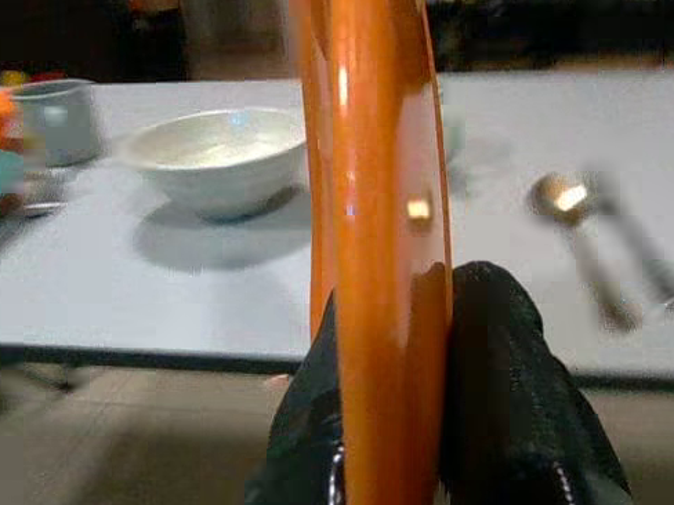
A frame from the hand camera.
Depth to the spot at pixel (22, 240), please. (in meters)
Maybe 0.427 meters.
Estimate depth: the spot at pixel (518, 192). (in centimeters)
Estimated at 43.6 centimeters.
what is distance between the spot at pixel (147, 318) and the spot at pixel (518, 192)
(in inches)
Around 11.3 inches.
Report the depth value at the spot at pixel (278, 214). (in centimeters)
The spot at pixel (278, 214) sits about 43.2 centimeters away.
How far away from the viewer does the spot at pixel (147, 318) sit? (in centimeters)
Approximately 33.4 centimeters.
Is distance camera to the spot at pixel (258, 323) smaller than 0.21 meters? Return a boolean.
false
